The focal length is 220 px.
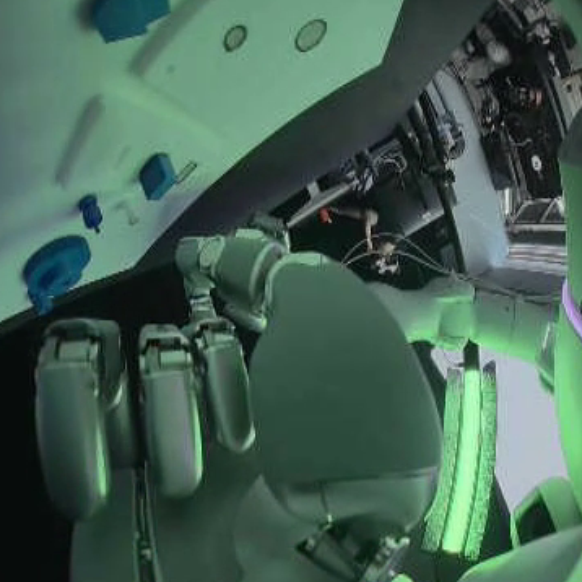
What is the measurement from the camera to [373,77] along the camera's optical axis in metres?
0.202

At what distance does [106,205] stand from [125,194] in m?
0.016

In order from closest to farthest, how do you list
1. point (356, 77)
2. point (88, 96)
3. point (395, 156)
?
point (88, 96) → point (356, 77) → point (395, 156)

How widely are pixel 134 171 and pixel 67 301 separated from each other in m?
0.255

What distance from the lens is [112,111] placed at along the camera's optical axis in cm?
6.5

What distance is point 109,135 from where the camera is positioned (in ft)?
0.239

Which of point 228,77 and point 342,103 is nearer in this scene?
point 228,77

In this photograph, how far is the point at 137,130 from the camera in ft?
0.279

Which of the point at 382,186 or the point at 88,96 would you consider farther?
the point at 382,186

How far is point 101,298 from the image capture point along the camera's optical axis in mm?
281

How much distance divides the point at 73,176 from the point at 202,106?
80 mm

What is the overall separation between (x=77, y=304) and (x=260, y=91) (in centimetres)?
34.8

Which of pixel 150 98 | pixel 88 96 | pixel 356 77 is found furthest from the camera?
pixel 356 77

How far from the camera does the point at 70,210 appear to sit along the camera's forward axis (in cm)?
9.3

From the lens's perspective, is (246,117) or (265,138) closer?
(246,117)

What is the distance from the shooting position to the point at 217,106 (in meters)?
0.112

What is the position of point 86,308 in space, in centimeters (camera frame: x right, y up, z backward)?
(-31.9, -1.8, -24.9)

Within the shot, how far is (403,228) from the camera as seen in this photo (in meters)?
1.363

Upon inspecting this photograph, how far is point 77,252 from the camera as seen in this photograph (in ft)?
0.389

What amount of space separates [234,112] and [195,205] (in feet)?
0.494

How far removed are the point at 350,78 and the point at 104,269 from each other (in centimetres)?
32.7

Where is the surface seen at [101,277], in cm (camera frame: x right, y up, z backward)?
(-24.8, 1.8, -22.0)

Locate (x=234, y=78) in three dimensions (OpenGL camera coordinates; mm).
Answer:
(-27, 96, -99)
